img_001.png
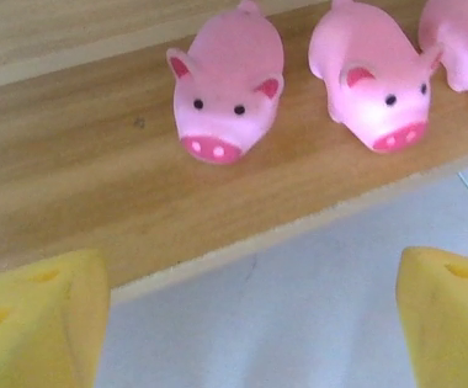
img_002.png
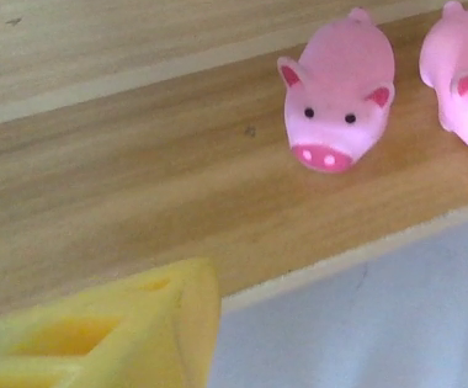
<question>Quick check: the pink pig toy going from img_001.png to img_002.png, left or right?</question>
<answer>right</answer>
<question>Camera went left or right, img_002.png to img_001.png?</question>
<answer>right</answer>
